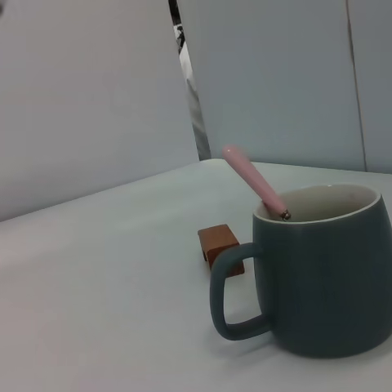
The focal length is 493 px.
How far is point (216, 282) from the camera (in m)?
0.284
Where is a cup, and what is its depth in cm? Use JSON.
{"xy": [329, 278], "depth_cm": 27.5}
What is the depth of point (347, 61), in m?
0.661
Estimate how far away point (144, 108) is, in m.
0.917
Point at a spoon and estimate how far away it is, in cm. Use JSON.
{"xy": [254, 181], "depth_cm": 32.0}
